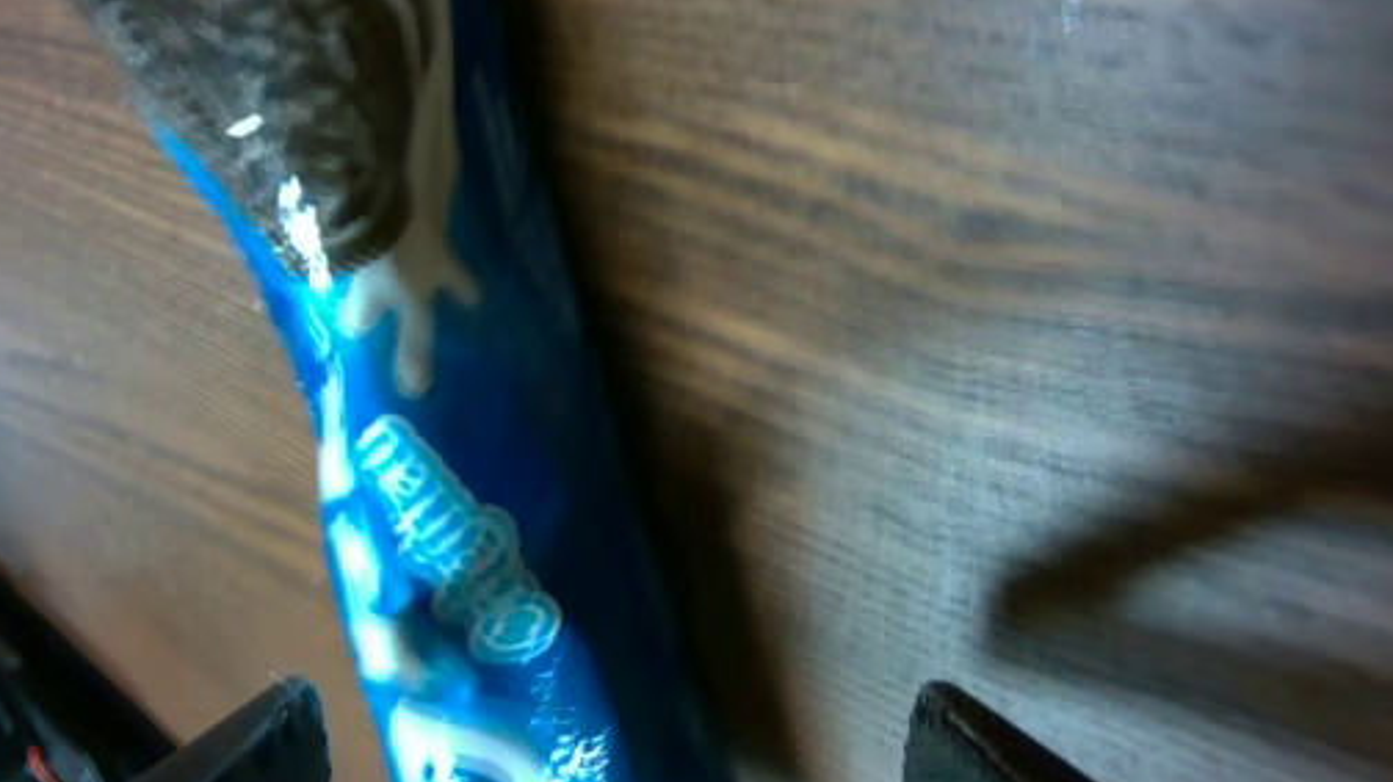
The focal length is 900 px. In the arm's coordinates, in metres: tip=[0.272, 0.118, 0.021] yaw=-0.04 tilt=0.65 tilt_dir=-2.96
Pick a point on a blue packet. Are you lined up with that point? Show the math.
Blue packet: at (559, 775)
Where the gripper would land if lowered vertically: (755, 565)
Offset right in the image ≈ -0.007 m
Offset up in the image ≈ -0.013 m
Image right, in the arm's axes = (cos(yaw), sin(yaw)) = (cos(-0.04), sin(-0.04)) = (0.999, -0.040)
Image up, in the arm's axes = (-sin(yaw), cos(yaw)) = (0.040, 0.999)
Move = offset right * image right + offset up * image up = -0.007 * (0.999, -0.040) + (-0.013) * (0.040, 0.999) = (-0.008, -0.013) m
Goal = tip + move = (0.272, 0.118) + (-0.008, -0.013) = (0.264, 0.105) m
Distance to move = sqrt((-0.008)^2 + (-0.013)^2) = 0.015 m
Lined up (within 0.02 m)? 0.015 < 0.02, so yes
